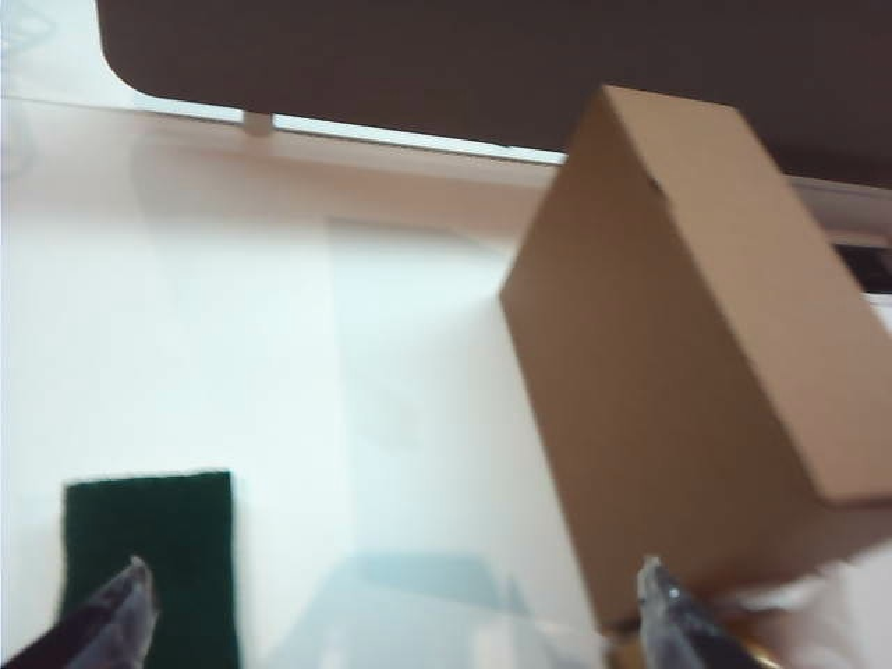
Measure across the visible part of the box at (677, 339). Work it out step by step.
Physical size ≈ 19.4 cm
Endpoints: (526, 385), (857, 286)
Size in the image = sqrt((857 - 526)^2 + (385 - 286)^2) = 345 px
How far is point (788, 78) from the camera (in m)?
0.550
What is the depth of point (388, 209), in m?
0.496
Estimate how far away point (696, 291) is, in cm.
27.1
